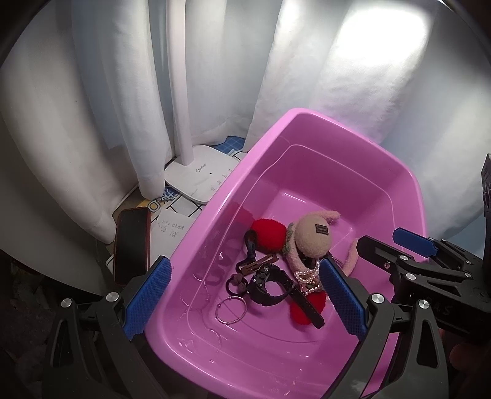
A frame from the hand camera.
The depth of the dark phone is 0.30 m.
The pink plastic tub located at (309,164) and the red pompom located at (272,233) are 0.14 m apart.
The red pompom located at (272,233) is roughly 0.05 m across.
